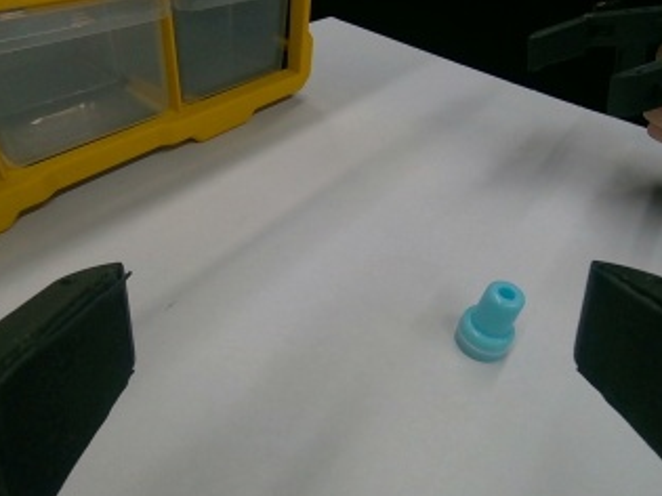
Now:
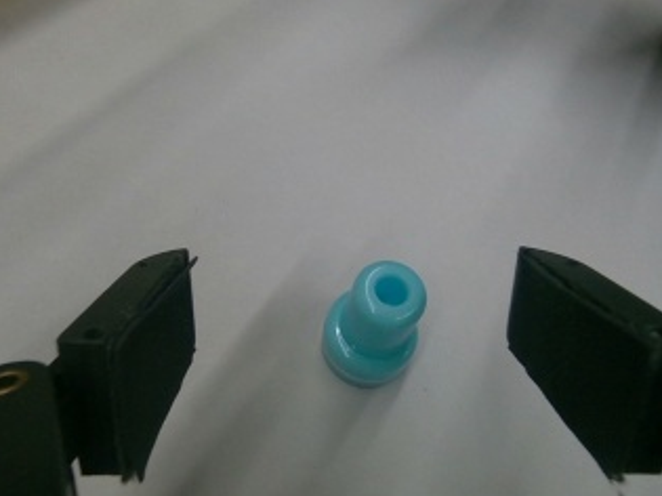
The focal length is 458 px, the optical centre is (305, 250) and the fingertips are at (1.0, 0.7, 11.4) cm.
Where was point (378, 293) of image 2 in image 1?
[500, 293]
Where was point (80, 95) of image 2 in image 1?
[290, 195]
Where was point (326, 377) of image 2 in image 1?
[460, 354]
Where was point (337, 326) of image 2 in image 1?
[470, 321]
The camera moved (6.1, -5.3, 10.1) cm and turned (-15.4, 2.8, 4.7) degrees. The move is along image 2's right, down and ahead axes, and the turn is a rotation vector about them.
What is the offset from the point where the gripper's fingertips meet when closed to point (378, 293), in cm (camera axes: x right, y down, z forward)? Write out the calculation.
Match in image 1: (500, 293)
Lens distortion: small
With the camera's turn undone = (500, 293) rotated by (15.4, -2.8, -4.7) degrees = (475, 154)
Disparity in y = 154 - 293 = -139 px
Pixels from centre = 154 - 250 = -96 px
Depth = (focal length * move down - pixels from centre * move ahead) / disparity = (458 * (-5.3) - (-96) * 10.1) / (-139) = (-2427.4 - (-969.6)) / (-139) = -1457.8 / (-139) = 10.5 cm
Right of the camera = (x - centre x) * depth / focal length = (378 - 305) * 10.5 / 458 = 1.7 cm
Down from the camera = (y - centre y) * depth / focal length = (293 - 250) * 10.5 / 458 = 1.0 cm
Offset = (right, down, depth) - fingertips = (1.7, 1.0, 10.5) - (1.0, 0.7, 11.4) = (0.7, 0.3, -0.9) cm
If I closed now, would that point be between the fingertips? yes
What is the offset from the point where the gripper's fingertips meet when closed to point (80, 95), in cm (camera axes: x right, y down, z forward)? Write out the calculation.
Match in image 1: (290, 195)
Lens distortion: small
With the camera's turn undone = (290, 195) rotated by (15.4, -2.8, -4.7) degrees = (255, 65)
Disparity in x = 255 - 80 = 175 px
Pixels from centre = 255 - 305 = -50 px
Depth = (focal length * move right - pixels from centre * move ahead) / disparity = (458 * 6.1 - (-50) * 10.1) / 175 = (2793.8 - (-505)) / 175 = 3298.8 / 175 = 18.9 cm
Right of the camera = (x - centre x) * depth / focal length = (80 - 305) * 18.9 / 458 = -9.3 cm
Down from the camera = (y - centre y) * depth / focal length = (95 - 250) * 18.9 / 458 = -6.4 cm
Offset = (right, down, depth) - fingertips = (-9.3, -6.4, 18.9) - (1.0, 0.7, 11.4) = (-10.3, -7.1, 7.5) cm
If I closed now, would that point be between the fingertips? no
